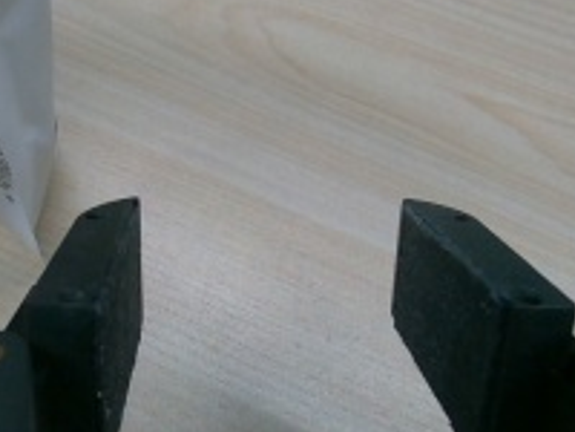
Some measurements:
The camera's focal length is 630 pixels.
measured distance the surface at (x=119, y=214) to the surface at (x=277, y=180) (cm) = 8.1
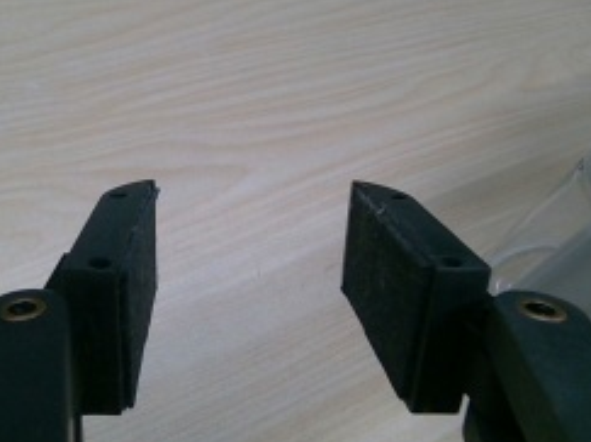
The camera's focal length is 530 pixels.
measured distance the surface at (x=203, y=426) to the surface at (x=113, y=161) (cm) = 11.9
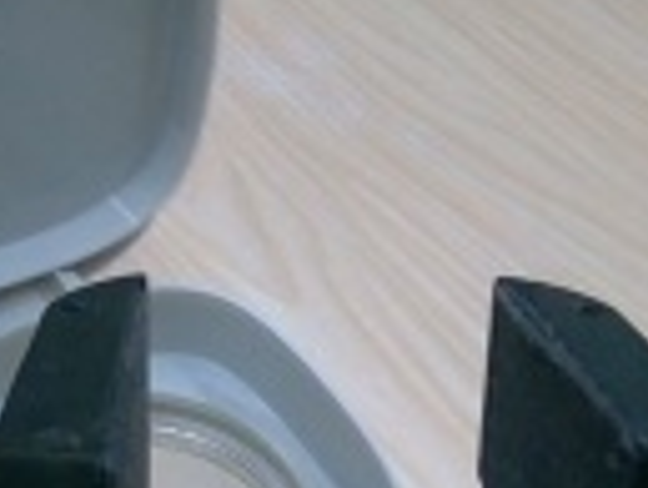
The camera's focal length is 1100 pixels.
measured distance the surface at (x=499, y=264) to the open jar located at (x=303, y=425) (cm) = 19.9
